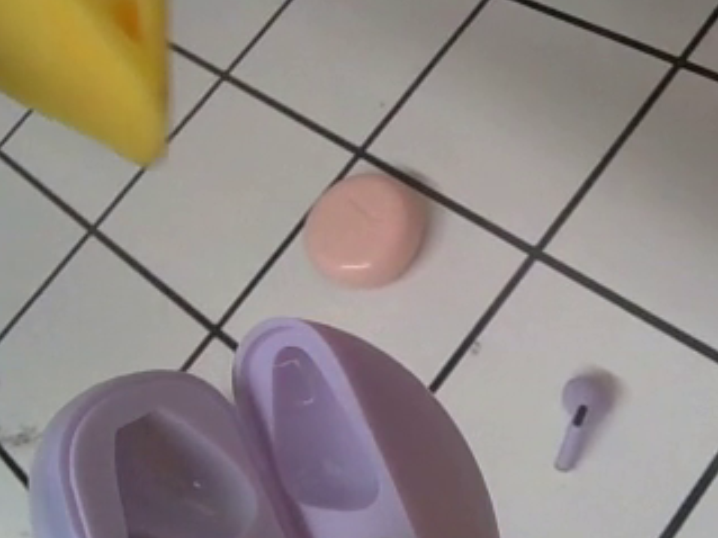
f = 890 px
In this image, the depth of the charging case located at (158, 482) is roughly 9.5 cm.
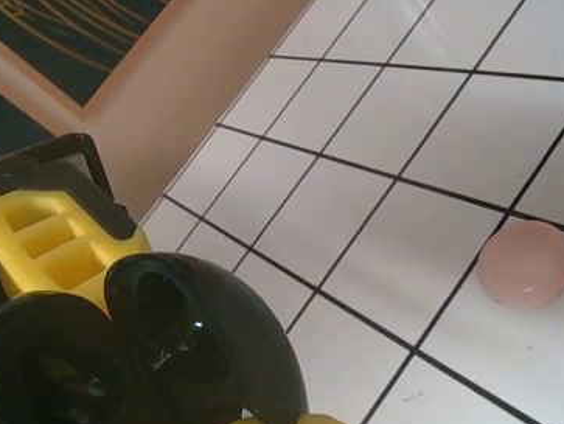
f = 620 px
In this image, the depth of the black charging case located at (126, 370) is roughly 9.2 cm.
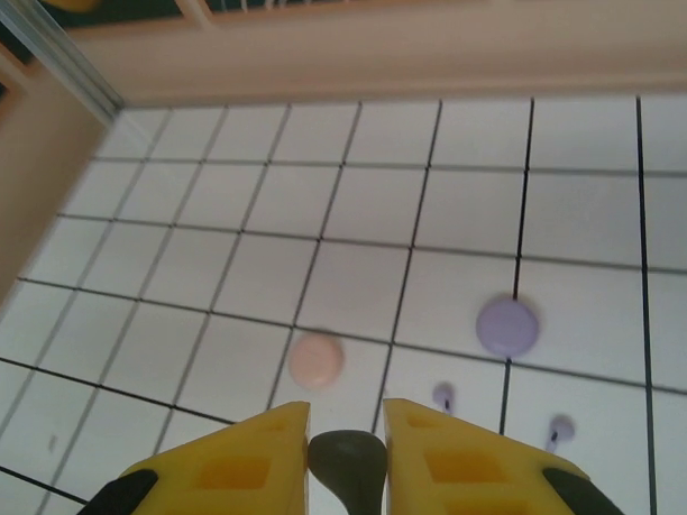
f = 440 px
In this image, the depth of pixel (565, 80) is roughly 48.7 cm.
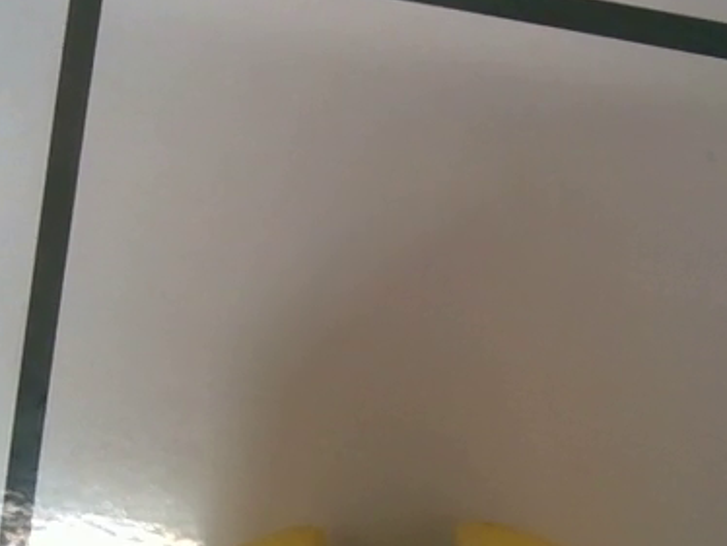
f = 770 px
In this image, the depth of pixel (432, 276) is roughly 9.2 cm.
